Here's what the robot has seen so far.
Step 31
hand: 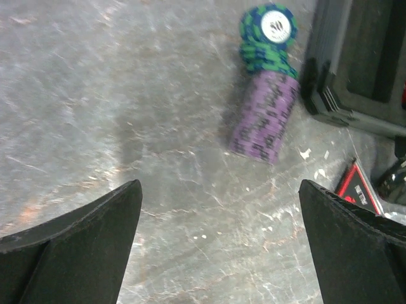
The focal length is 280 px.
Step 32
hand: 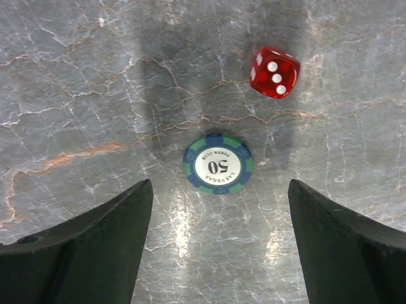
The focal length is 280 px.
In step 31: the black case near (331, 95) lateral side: Right.
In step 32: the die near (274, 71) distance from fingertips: 7 cm.
